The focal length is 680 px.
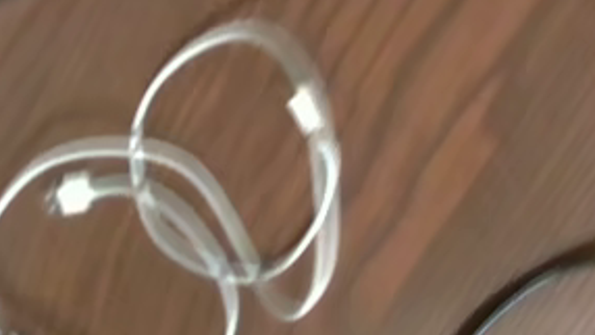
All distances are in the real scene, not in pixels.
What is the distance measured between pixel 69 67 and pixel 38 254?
0.10 m

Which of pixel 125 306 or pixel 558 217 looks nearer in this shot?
pixel 558 217

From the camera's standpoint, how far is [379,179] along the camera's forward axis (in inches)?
11.49

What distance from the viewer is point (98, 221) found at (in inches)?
12.72

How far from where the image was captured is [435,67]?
28.5 centimetres

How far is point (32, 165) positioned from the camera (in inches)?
13.00

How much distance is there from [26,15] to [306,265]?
0.604 feet

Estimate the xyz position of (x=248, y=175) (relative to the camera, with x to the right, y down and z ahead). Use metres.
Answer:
(-0.022, 0.004, 0.305)

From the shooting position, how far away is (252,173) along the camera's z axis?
11.99 inches

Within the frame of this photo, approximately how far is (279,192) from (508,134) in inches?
3.89

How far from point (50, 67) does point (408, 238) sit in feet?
0.62

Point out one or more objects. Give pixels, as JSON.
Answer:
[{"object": "white cable", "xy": [167, 244]}]

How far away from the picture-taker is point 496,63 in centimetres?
28.0

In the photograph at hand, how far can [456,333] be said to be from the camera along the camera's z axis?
0.938ft

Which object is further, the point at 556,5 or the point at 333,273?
the point at 333,273

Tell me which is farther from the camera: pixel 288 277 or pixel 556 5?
pixel 288 277

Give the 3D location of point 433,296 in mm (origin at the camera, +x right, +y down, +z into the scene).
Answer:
(57, 55, 288)

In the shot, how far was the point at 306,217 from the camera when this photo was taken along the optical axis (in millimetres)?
299
